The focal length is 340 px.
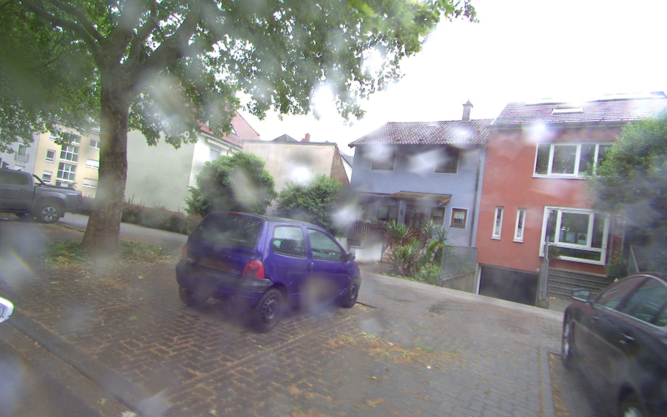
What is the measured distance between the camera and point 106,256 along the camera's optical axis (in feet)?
24.1

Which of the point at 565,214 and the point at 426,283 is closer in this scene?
the point at 426,283

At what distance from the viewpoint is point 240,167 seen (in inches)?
682

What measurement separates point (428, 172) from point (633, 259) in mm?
8759

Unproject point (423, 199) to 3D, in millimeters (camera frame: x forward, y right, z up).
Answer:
(15196, 3950, 770)

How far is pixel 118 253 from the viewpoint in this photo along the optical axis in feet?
25.1

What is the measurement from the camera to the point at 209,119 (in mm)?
11051

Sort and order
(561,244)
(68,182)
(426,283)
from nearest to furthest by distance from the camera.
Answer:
1. (426,283)
2. (561,244)
3. (68,182)

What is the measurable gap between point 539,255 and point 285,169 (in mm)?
14965

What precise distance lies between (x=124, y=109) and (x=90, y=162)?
51639mm

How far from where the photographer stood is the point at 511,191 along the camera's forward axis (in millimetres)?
15316

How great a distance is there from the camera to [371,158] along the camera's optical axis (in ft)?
62.5

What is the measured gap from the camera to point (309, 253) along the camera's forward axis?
5056 mm

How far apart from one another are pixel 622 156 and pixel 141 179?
98.8 feet

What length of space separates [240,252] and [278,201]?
14.6m

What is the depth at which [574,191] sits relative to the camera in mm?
14099

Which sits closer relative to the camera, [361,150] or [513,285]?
[513,285]

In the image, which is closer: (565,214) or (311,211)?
(565,214)

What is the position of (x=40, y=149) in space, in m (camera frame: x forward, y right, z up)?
(43.79, -37.62, 8.37)

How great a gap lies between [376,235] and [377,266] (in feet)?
13.7

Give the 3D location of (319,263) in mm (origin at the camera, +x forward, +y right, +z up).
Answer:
(5297, -239, -672)

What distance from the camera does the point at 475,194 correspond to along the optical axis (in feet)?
52.8

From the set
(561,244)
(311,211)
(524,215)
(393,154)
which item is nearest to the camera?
(561,244)
